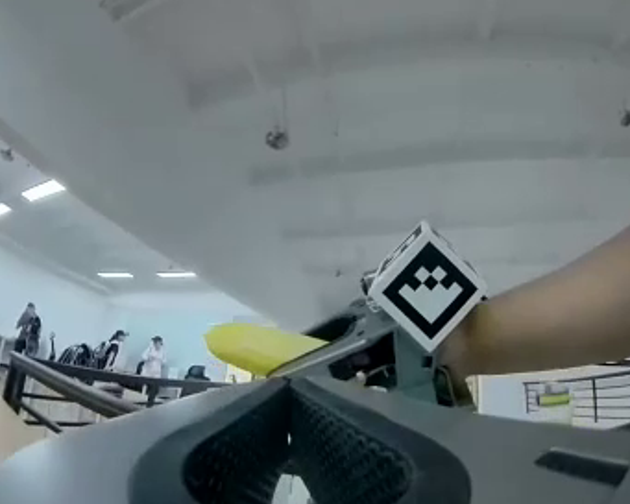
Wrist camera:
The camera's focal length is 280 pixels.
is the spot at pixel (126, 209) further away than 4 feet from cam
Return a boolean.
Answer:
true
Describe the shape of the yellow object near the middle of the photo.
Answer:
It is elongated with a rounded end.
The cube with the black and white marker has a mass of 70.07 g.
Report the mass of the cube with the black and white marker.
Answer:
The cube with the black and white marker has a mass of 70.07 g.
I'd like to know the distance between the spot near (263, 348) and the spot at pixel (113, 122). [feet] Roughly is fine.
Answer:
7
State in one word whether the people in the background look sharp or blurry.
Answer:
Blurry
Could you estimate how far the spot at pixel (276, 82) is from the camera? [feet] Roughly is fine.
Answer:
8
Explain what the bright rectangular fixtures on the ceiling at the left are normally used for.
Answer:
They are normally used to light up the room.
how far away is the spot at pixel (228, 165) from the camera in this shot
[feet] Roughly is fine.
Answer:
10
